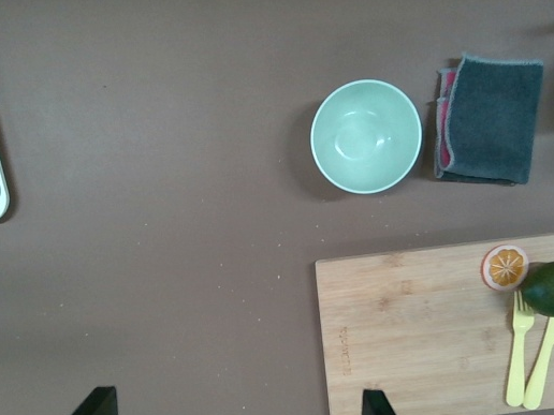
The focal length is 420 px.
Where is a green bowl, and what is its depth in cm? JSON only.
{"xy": [367, 126], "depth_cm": 47.6}
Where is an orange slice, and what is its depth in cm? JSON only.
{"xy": [506, 263], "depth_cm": 50.4}
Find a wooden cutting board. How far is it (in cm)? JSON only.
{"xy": [414, 329], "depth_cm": 52.5}
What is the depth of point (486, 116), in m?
0.469
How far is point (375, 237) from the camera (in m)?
0.517
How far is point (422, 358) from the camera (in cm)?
53.3
